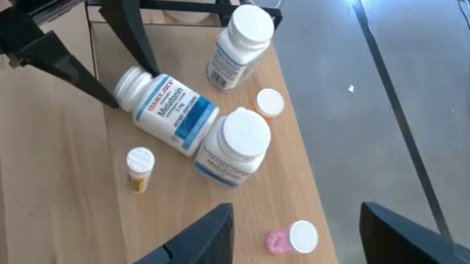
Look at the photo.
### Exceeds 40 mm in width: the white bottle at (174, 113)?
Yep.

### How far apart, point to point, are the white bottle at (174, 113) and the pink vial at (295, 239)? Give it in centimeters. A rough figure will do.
Approx. 14 cm.

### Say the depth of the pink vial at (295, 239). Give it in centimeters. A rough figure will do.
Approx. 27 cm.

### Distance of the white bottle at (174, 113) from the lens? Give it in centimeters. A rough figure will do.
Approx. 28 cm.

